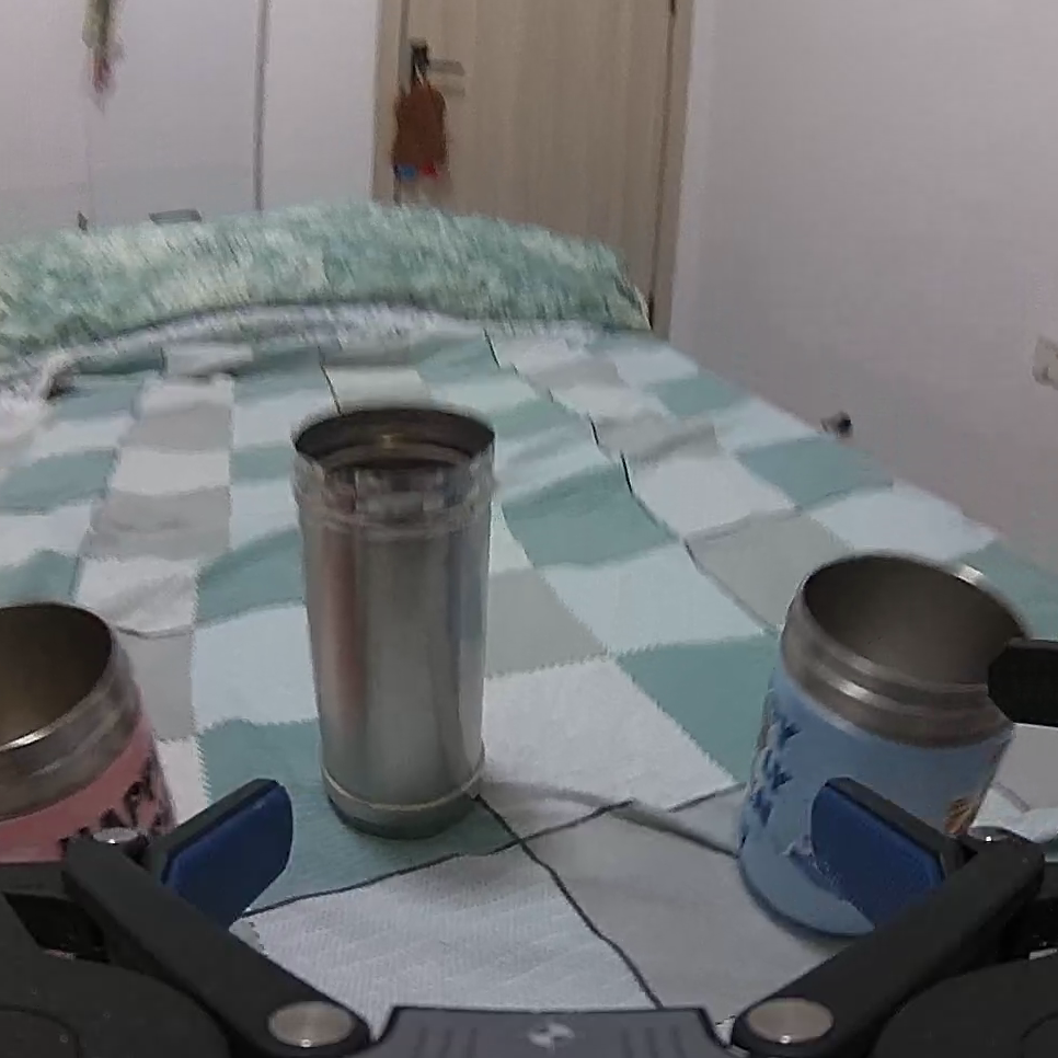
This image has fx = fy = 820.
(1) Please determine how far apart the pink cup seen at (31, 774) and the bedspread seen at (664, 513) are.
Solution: approximately 45.5 centimeters
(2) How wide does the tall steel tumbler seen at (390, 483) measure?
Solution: approximately 5.8 centimeters
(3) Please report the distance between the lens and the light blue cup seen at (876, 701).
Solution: approximately 20.9 centimeters
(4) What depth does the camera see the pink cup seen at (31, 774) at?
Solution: approximately 16.3 centimeters
